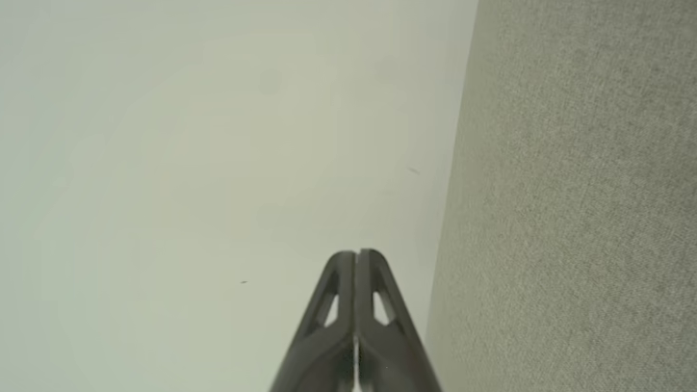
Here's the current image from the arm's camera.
How far is the surface at [147, 134] from where the picture was taken? Report lengths in centimeters.
41
Give an estimate of the distance between the surface at [126, 179] and the surface at [50, 140]. Report lengths in centimeters.
7
depth from camera for the surface at [125, 12]
Report lengths in centimeters.
39
At what distance from the camera does the surface at [50, 140] appear? Report lengths in centimeters.
41
Please estimate how far the surface at [147, 134] lies from the surface at [125, 12]. Report lengths in centimeters.
9
please estimate depth for the surface at [95, 88]
Report lengths in centimeters.
40
